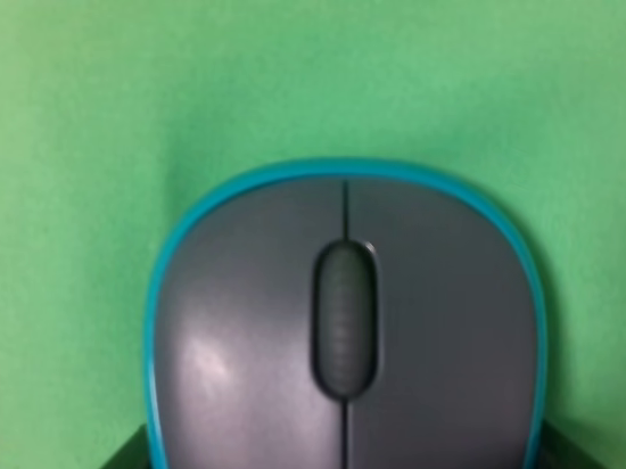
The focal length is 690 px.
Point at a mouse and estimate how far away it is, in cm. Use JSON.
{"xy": [345, 364], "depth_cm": 9.8}
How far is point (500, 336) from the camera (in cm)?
10.3
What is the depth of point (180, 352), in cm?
9.9
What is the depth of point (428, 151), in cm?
11.9
